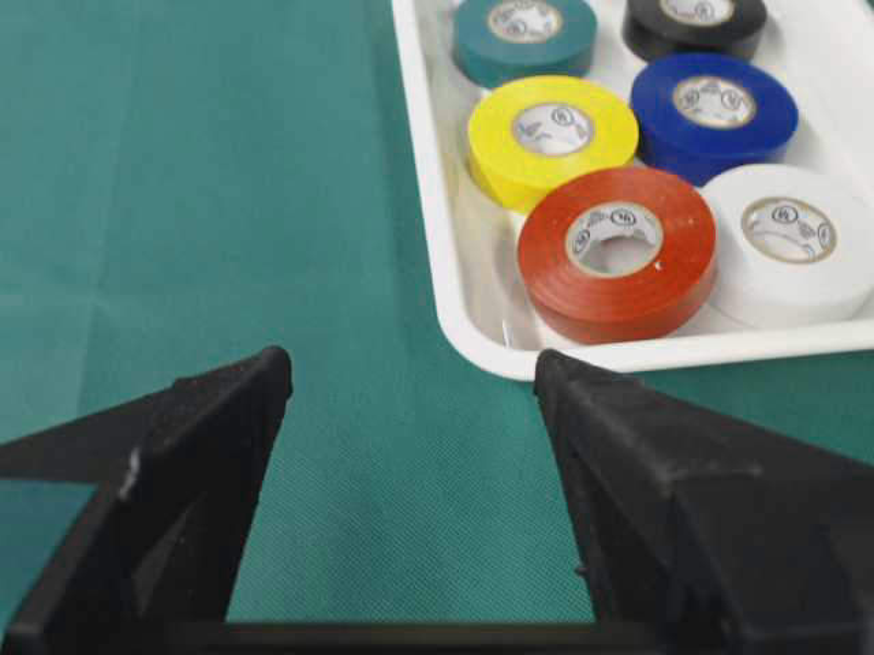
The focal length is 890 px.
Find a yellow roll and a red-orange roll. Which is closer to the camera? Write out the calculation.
Yellow roll: at (548, 130), depth ≈ 40.9 cm
Red-orange roll: at (590, 306), depth ≈ 32.2 cm
Comparison: 32.2 < 40.9
Closer to the camera: red-orange roll
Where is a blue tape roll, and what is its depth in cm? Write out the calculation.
Position in the image: (714, 115)
Opposite edges: (640, 128), (794, 103)
Size in pixels = sqrt((794 - 640)^2 + (128 - 103)^2) = 156 px
True size ≈ 7.2 cm
Depth = focal length * true size / size in pixels = 890 * 7.2 / 156 = 41.1 cm
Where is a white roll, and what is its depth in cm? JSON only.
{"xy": [796, 238], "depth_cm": 37.0}
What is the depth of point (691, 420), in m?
0.110
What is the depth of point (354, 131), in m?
0.419
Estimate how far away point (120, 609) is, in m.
0.088
